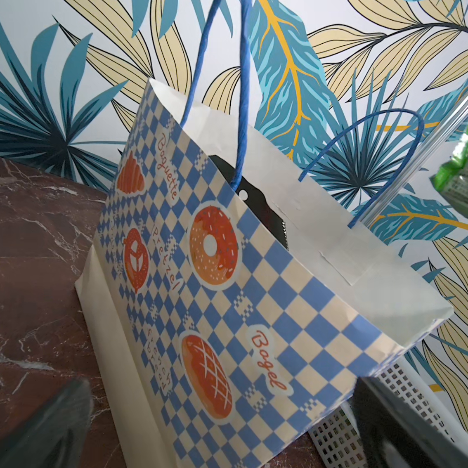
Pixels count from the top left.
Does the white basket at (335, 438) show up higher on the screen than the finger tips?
No
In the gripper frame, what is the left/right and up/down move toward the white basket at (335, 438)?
Right: 14.8 centimetres and down: 29.6 centimetres
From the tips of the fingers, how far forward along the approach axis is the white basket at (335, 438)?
14.4 centimetres
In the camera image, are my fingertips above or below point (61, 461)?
Above
